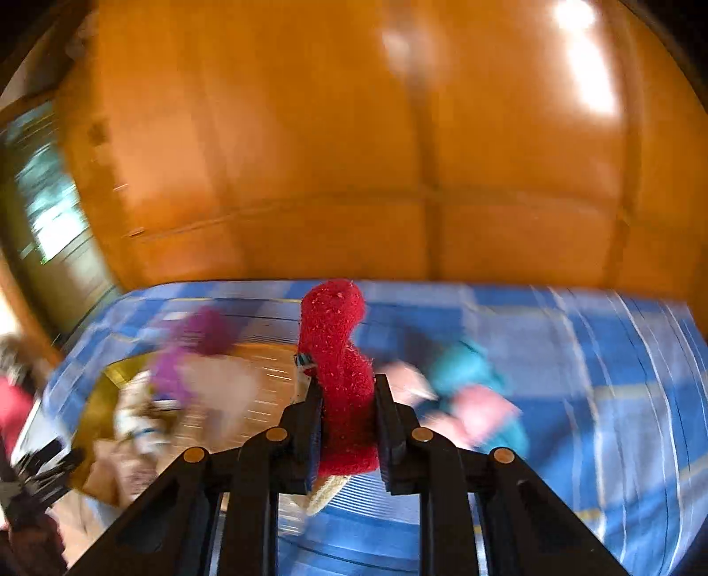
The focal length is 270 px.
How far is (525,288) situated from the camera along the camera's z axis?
0.412m

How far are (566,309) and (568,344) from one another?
0.263ft

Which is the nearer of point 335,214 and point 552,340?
point 552,340

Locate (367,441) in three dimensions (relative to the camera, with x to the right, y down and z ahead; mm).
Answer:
(7, 49, 92)

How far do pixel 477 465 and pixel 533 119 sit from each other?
0.435 m

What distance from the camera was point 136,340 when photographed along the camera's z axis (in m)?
0.502

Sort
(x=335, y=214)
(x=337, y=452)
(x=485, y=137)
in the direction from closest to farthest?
(x=337, y=452) → (x=485, y=137) → (x=335, y=214)

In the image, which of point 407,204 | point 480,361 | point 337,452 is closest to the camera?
point 337,452

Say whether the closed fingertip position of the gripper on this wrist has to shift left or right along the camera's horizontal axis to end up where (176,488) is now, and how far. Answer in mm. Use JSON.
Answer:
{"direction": "left", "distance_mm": 46}

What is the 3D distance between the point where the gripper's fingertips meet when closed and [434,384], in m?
0.179

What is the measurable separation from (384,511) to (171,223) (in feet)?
2.365

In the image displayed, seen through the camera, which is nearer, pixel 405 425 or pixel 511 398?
pixel 405 425

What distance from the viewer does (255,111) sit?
348 mm

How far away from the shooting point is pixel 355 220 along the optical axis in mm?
448

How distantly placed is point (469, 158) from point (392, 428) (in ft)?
1.297

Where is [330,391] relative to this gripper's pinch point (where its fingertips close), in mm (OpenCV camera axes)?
(-8, -5, -30)

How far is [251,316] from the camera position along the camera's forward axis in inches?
18.76

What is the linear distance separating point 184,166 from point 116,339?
0.481 meters

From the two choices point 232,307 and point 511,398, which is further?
point 232,307

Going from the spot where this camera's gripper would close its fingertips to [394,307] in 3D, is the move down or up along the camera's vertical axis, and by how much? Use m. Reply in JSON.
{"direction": "up", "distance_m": 0.039}

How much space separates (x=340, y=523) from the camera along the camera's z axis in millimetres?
199

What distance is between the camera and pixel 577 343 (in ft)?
0.973

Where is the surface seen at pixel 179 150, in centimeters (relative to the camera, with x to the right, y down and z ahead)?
(-35.2, -33.1, 41.7)

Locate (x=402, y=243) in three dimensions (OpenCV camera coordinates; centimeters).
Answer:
(9.4, -11.4, 45.5)

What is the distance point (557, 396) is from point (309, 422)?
0.329 m

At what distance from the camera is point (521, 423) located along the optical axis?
243mm

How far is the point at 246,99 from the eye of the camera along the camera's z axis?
0.334 m
